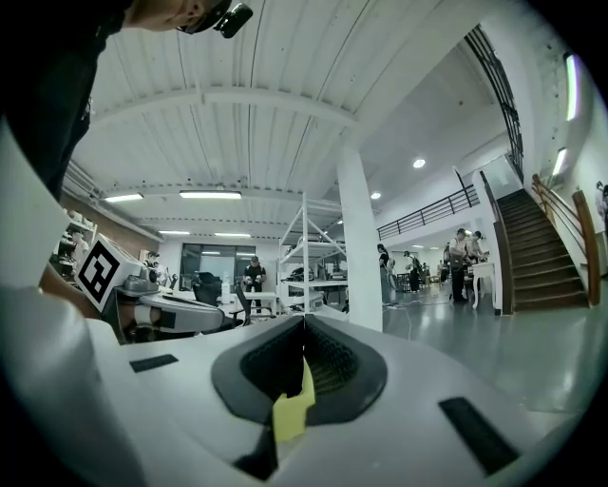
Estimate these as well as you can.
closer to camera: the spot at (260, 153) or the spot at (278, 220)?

The spot at (260, 153).

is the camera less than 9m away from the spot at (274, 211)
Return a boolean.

True

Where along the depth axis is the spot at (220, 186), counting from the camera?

2.12m.

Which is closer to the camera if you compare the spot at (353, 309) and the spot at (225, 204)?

The spot at (353, 309).

